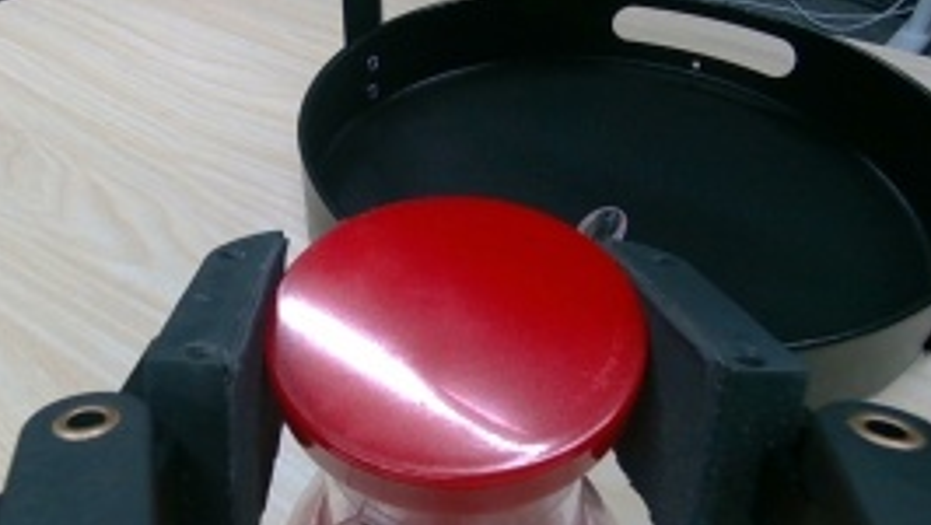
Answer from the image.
Determine the physical width of the red lid at column 460, row 341.
A. 5.8 centimetres
B. 12.8 centimetres
C. 8.6 centimetres
D. 3.9 centimetres
D. 3.9 centimetres
Depth reading at the red lid at column 460, row 341?
A. 15.7 centimetres
B. 8.1 centimetres
B. 8.1 centimetres
